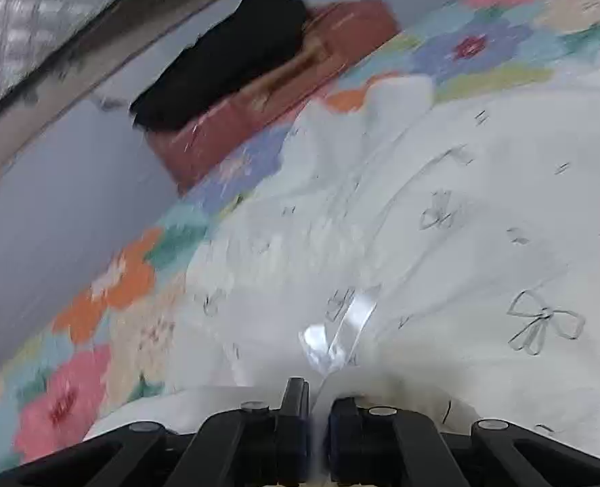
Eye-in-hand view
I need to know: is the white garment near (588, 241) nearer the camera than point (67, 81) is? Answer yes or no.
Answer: Yes.
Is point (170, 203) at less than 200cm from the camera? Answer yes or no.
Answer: Yes.
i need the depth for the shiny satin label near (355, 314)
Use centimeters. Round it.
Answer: 31cm.
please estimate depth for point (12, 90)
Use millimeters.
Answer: 818mm.
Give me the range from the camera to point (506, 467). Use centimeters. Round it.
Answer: 7cm.
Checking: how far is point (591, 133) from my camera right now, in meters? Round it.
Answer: 0.33m.
